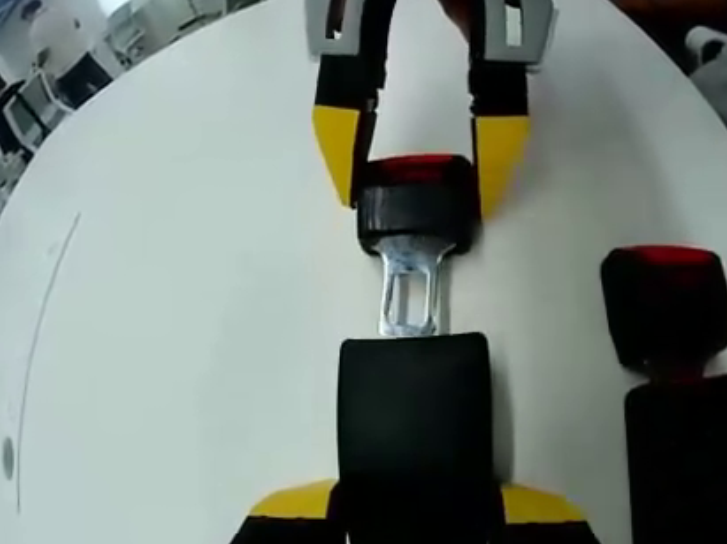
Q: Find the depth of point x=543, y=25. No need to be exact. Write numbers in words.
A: Eleven centimetres
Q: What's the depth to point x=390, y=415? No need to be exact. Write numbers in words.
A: Eleven centimetres
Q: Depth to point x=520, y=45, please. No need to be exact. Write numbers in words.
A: Eleven centimetres
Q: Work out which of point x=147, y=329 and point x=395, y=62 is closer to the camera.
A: Point x=147, y=329
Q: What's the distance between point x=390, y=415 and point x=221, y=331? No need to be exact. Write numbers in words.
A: Ten centimetres
